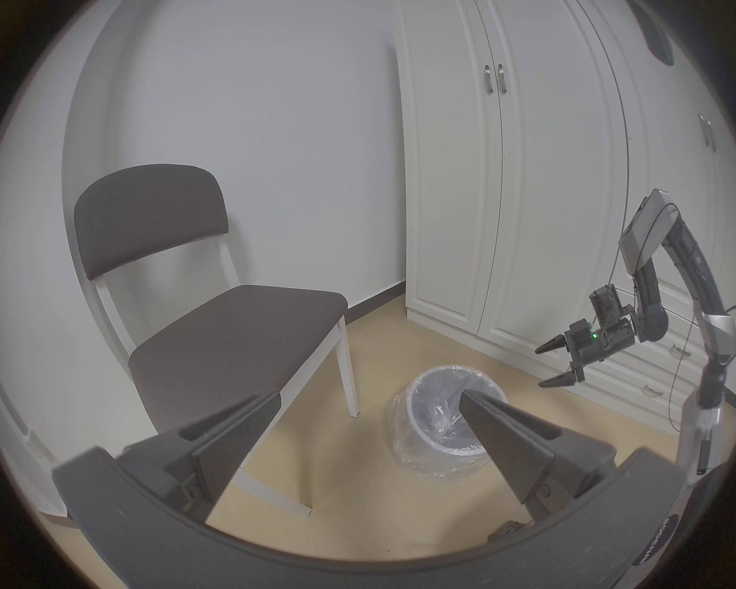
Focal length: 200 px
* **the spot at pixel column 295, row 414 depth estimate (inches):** 23.5
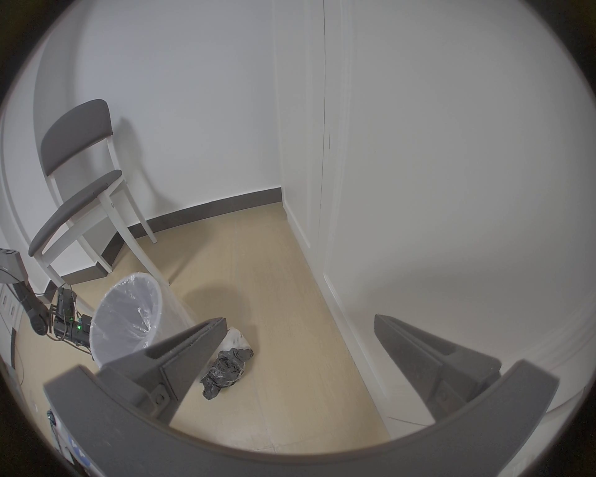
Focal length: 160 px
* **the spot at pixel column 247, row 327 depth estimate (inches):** 16.9
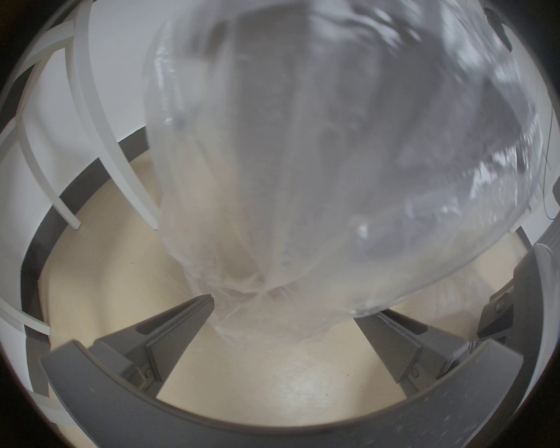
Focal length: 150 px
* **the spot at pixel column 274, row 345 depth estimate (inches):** 6.9
